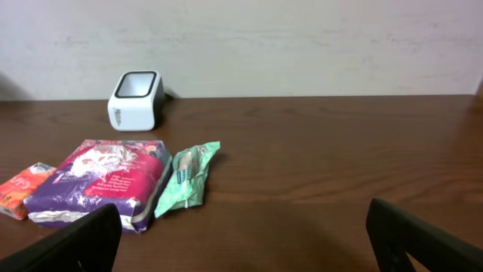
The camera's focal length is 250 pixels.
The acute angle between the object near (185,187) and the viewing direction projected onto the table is 13°.
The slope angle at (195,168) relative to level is 46°.
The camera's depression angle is 32°.
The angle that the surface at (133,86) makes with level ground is 23°.
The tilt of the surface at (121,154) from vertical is 85°.
